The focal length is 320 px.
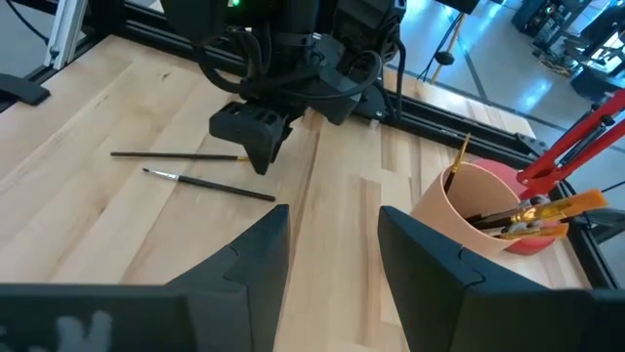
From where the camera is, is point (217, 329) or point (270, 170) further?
point (270, 170)

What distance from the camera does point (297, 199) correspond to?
0.361 metres

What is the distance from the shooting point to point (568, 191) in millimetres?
481

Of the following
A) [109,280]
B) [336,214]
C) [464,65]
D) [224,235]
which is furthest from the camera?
[464,65]

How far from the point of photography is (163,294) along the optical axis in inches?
1.37

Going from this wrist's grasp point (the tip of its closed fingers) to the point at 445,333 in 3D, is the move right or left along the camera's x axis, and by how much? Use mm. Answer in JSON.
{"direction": "right", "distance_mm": 18}

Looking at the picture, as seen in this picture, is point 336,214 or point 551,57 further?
point 551,57

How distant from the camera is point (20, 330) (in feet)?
0.115

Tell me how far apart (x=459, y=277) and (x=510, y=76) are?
3.808m

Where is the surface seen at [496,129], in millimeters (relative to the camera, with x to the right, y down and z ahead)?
(332, -86, 559)

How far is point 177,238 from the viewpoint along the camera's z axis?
29.4cm

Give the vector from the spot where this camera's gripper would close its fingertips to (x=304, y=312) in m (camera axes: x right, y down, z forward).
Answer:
(-0.016, 0.102, 0.174)

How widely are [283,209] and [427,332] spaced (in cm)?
5.3

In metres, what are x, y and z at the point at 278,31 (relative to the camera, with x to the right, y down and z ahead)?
(-0.026, -0.122, 0.263)

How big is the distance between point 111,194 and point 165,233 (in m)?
0.068

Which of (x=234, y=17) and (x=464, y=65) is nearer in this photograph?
(x=234, y=17)

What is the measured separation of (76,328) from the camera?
0.115ft

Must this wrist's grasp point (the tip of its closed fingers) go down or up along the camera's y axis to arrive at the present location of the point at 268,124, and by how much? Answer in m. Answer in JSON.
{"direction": "up", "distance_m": 0.062}

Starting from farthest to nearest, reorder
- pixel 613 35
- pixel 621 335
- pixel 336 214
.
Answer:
pixel 613 35
pixel 336 214
pixel 621 335

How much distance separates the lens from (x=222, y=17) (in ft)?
0.684

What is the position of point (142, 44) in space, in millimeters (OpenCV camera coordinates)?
(-249, -197, 464)

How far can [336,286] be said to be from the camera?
1.006 feet

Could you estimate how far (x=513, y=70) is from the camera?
328.9cm

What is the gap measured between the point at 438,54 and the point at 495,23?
421.2 centimetres

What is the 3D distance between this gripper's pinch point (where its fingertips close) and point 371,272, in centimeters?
23.8

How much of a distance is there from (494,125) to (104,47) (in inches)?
26.11

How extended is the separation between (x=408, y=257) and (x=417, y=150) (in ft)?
1.413
